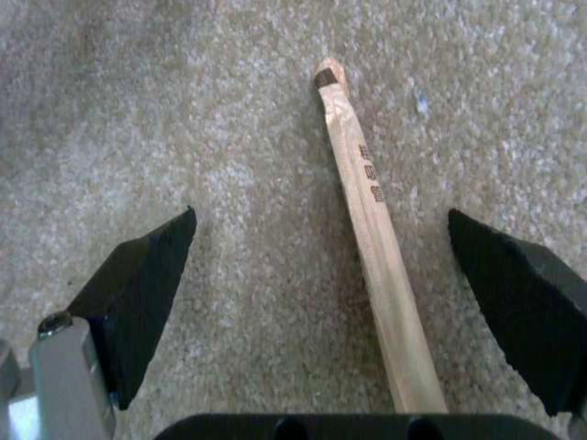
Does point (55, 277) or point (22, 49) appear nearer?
point (55, 277)

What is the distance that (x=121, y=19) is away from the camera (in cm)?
19.1

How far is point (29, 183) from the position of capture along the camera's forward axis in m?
0.17

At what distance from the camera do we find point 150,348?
87 mm

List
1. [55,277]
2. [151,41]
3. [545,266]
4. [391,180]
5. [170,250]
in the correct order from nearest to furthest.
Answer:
[545,266]
[170,250]
[391,180]
[55,277]
[151,41]

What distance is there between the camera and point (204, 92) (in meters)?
0.16

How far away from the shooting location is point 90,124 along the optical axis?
173mm

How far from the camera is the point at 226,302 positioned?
0.13 meters

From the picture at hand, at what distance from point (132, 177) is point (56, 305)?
2.37 inches

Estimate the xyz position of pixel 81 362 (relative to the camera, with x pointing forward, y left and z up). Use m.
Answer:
(0.061, 0.045, -0.022)

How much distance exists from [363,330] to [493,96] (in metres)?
0.09

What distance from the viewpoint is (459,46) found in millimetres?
134

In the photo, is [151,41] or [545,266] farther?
[151,41]

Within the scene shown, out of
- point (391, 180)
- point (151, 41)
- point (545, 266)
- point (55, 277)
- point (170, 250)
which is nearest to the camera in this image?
point (545, 266)

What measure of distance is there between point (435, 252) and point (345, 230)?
35mm

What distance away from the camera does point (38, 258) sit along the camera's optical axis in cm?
15.7

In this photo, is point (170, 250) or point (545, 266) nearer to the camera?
point (545, 266)

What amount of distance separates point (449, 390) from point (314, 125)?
9.8 cm

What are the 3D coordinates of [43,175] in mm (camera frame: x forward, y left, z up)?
(171, 148, 20)

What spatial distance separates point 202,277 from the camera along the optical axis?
0.13 metres

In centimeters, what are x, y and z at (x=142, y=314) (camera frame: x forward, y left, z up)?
(8.3, 4.3, -2.0)
